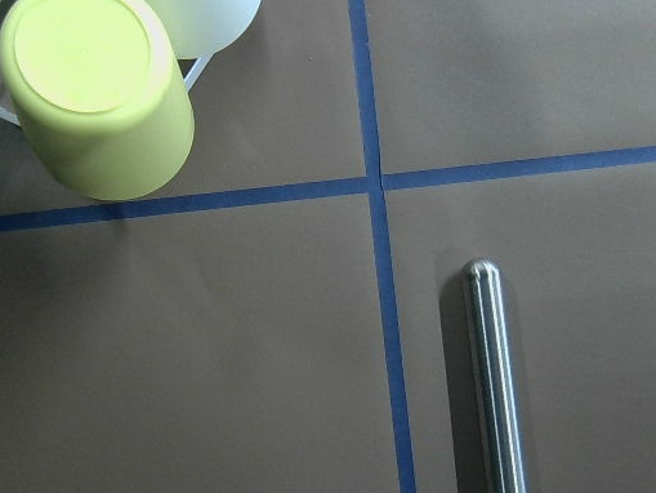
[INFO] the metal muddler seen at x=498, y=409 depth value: 13.7 in
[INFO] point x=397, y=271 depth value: 14.4 in
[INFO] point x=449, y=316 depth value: 14.4 in
